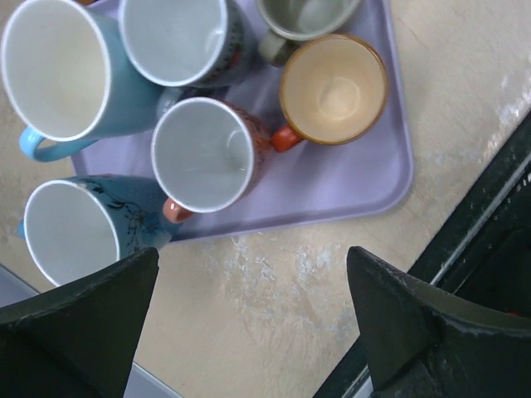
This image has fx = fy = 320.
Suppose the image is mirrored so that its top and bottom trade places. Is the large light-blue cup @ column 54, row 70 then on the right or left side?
Left
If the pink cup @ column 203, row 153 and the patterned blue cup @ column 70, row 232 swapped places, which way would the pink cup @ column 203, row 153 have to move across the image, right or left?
Left
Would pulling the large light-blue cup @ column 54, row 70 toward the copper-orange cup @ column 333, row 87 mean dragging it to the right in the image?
Yes
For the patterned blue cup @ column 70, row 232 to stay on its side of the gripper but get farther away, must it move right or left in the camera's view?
Left
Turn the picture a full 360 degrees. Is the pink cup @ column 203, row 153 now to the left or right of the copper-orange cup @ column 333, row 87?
Left
